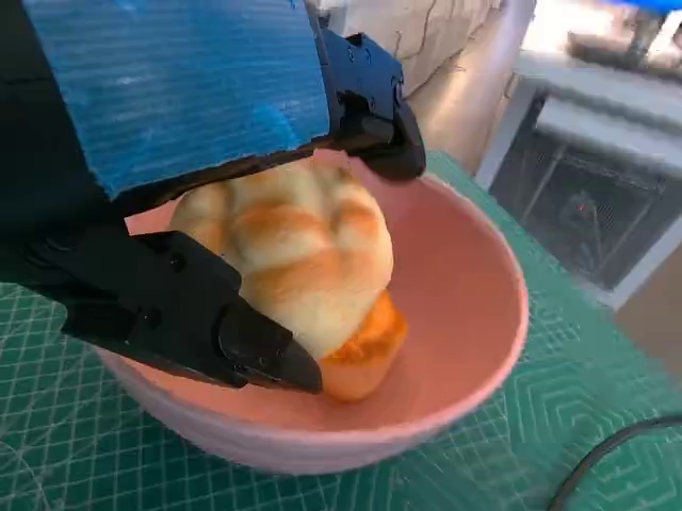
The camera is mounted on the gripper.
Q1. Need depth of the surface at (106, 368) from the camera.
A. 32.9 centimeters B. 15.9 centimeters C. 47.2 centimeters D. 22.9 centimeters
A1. D. 22.9 centimeters

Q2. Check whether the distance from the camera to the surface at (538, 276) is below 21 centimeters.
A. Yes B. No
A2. B. No

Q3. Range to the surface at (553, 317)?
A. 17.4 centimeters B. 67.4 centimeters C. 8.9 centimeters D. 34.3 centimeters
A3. D. 34.3 centimeters

